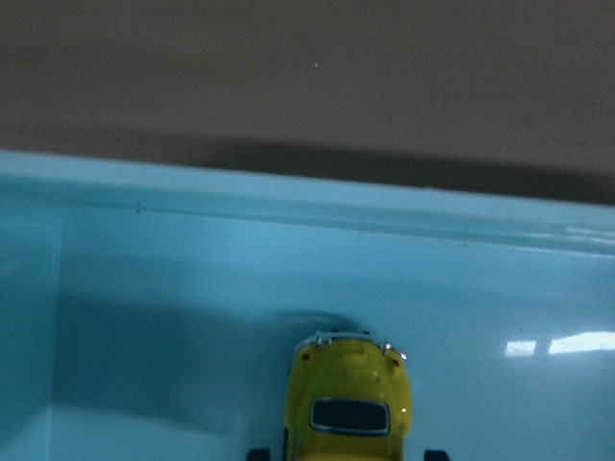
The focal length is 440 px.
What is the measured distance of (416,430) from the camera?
17.8 cm

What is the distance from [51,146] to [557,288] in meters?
0.214

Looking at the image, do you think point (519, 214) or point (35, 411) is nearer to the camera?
point (519, 214)

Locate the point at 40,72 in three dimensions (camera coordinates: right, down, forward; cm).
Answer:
(-11.0, -6.5, 18.2)

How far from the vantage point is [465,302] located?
176mm

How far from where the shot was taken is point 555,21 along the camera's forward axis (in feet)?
0.584

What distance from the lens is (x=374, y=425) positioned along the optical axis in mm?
137

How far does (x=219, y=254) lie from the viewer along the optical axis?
17.7 centimetres

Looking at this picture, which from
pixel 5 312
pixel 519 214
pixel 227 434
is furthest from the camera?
pixel 227 434

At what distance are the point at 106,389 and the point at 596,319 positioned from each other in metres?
0.199

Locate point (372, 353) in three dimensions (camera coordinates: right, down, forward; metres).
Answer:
(0.023, 0.044, 0.155)

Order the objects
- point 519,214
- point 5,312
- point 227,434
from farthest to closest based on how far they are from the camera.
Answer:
point 227,434
point 5,312
point 519,214

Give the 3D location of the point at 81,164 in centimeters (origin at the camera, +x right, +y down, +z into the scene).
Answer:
(-4.5, -1.3, 8.8)

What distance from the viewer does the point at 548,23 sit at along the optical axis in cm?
17.8

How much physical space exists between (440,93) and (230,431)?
0.161 m

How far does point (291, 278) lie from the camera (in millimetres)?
177

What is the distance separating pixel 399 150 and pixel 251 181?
4.12 inches

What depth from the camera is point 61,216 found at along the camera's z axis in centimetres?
17.6

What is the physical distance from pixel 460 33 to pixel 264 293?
0.131 m

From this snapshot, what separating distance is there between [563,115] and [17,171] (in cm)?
18.8

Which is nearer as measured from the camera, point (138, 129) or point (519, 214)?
point (519, 214)

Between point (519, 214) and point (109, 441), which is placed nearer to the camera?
point (519, 214)

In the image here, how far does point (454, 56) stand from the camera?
17.8 cm
